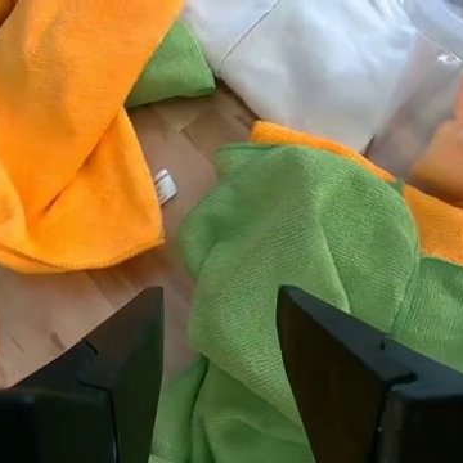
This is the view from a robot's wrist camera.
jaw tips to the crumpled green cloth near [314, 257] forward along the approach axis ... 0.113 m
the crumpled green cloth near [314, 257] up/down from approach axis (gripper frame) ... down: 0.037 m
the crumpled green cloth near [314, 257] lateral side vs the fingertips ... right
